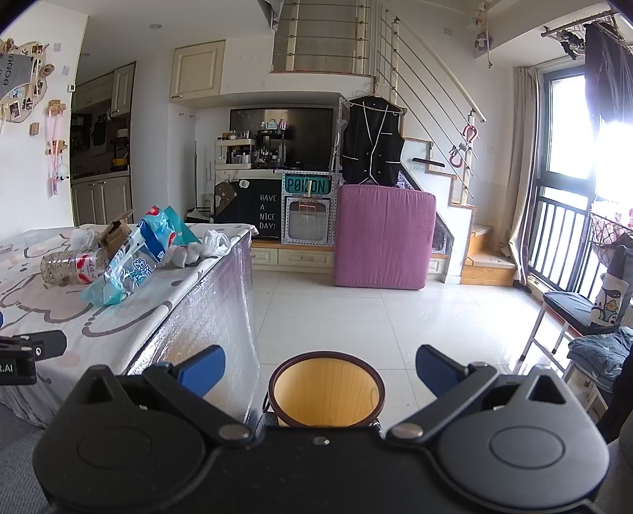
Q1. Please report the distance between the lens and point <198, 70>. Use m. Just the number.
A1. 1.90

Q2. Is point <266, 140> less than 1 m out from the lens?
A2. no

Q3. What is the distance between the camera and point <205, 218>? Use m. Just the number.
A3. 2.66

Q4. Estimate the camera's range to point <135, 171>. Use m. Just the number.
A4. 2.28

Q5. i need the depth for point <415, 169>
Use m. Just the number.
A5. 2.14

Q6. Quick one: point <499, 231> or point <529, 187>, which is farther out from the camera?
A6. point <499, 231>

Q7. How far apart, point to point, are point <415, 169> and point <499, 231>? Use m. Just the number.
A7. 1.28

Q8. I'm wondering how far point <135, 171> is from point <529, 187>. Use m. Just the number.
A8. 3.74

